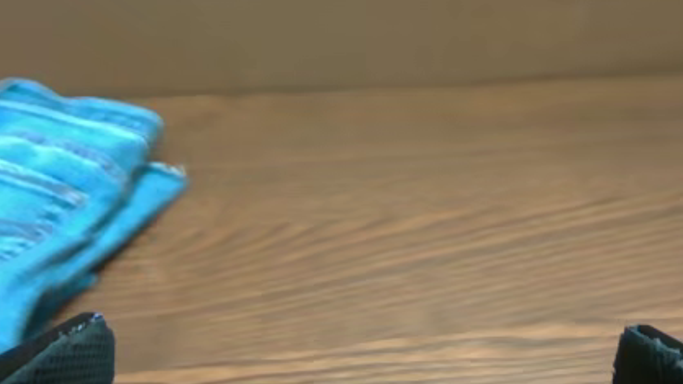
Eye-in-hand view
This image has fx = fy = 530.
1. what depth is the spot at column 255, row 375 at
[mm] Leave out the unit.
295
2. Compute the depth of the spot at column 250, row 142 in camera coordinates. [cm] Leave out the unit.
52
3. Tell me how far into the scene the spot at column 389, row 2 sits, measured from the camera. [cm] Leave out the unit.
56
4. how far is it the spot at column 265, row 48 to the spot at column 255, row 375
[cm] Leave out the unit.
39
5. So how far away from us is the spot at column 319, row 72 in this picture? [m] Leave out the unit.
0.61
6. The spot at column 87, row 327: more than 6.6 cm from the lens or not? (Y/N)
Y
